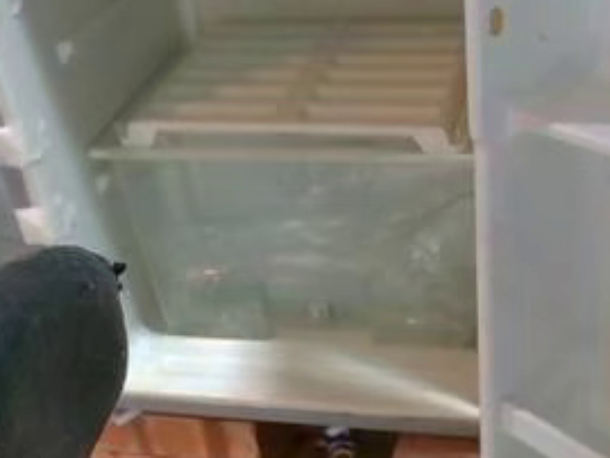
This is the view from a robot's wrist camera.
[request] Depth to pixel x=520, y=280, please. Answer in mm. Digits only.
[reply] 551
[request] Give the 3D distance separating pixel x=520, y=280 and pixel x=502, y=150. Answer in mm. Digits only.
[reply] 88
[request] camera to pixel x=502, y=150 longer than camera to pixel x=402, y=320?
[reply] no
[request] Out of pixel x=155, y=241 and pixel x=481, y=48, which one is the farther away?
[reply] pixel x=155, y=241
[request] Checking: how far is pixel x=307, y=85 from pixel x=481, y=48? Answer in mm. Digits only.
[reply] 405
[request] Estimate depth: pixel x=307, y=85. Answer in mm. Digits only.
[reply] 869
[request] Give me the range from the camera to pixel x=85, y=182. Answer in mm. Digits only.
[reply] 858
